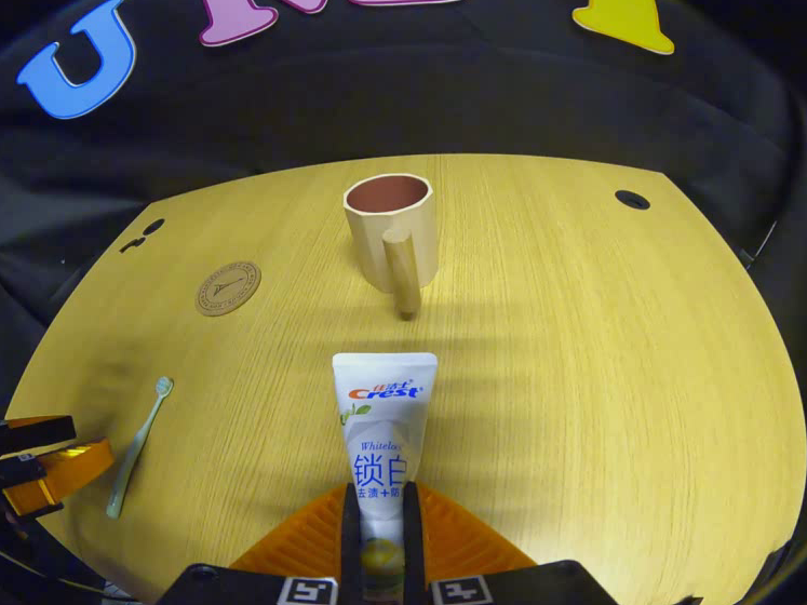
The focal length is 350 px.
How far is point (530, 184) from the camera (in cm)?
41.8
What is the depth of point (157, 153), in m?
0.496
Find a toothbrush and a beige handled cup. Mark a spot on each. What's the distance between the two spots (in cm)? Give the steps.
Toothbrush: pixel (162, 385), depth ≈ 31.9 cm
Beige handled cup: pixel (388, 201), depth ≈ 31.4 cm
Gap in the image plane ≈ 31.9 cm
Depth gap = 31.9 − 31.4 = 0.5 cm
Straight-line distance = √(gap in the image plane² + depth gap²) = √(31.9² + 0.5²) = 31.9 cm
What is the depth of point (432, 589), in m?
0.063
